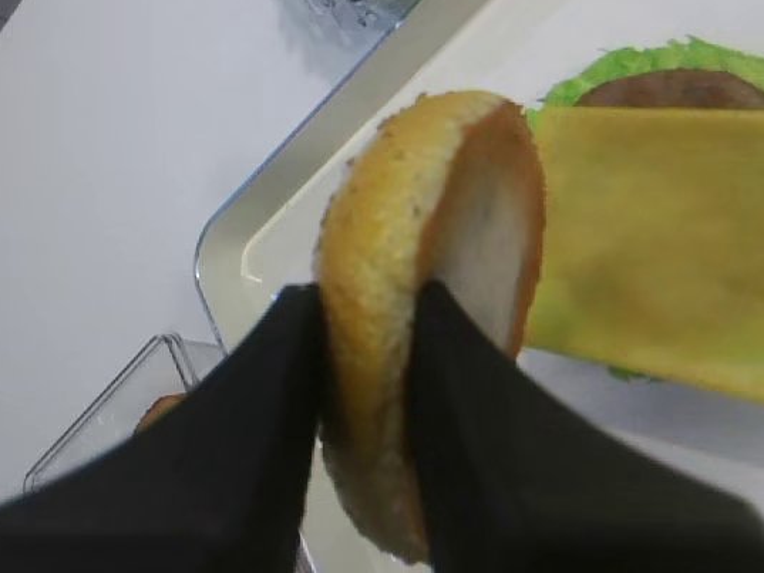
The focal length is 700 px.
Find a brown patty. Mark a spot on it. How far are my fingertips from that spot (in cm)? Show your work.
Where the fingertips would meet: pixel (361, 360), depth ≈ 12.1 cm
Brown patty: pixel (682, 88), depth ≈ 21.6 cm
Forward = object depth − fingertip depth = 21.6 − 12.1 = 9.5 cm
Right of the fingertips ≈ 10.0 cm
Down from the fingertips ≈ -6.2 cm
Total distance = √(forward² + right² + down²) = √(9.5² + 10.0² + (-6.2)²) = 15.1 cm
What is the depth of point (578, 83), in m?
0.266
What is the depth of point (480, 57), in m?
0.320
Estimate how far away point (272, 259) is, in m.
0.373
